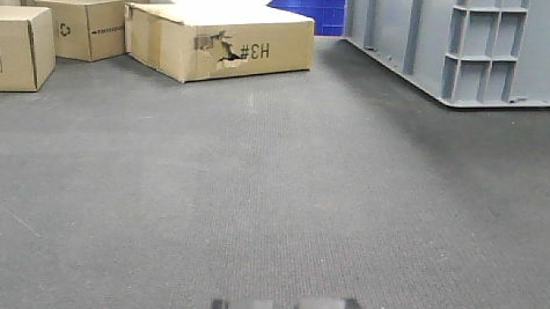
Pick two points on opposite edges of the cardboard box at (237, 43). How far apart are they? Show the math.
True size ≈ 32.4 cm
Opposite edges: (126, 43), (313, 43)
Apparent size = 313 − 126 = 187 px
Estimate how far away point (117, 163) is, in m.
0.574
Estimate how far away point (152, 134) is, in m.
0.654
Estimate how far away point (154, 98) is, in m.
0.779
